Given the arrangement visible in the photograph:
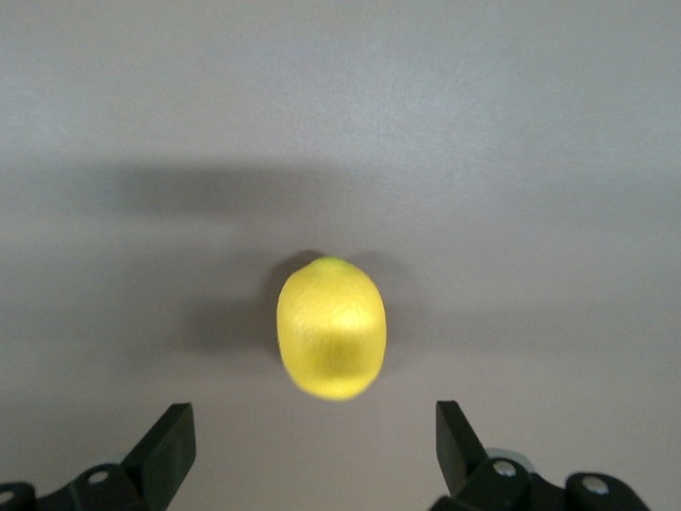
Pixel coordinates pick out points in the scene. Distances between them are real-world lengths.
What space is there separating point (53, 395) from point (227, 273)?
0.135 m

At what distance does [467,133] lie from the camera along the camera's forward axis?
22.8cm

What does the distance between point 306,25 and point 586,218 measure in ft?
0.629

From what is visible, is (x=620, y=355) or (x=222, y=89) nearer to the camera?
(x=222, y=89)

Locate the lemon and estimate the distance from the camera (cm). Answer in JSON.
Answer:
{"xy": [331, 328], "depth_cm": 19.7}

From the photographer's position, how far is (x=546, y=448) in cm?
27.3

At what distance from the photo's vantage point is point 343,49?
216 millimetres

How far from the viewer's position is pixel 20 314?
0.787 feet

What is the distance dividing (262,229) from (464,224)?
0.383ft

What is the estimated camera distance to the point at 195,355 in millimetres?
250

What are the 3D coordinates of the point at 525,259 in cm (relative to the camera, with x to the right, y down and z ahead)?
(10.9, 0.1, 24.5)

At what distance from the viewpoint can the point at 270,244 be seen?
0.777ft

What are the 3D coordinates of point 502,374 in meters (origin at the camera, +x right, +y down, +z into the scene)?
(0.101, 0.074, 0.261)

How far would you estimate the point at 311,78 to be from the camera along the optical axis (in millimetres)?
218

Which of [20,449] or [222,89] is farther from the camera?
[20,449]

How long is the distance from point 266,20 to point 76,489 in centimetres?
21.2

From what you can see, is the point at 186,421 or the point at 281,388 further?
the point at 281,388

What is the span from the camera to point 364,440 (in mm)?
266
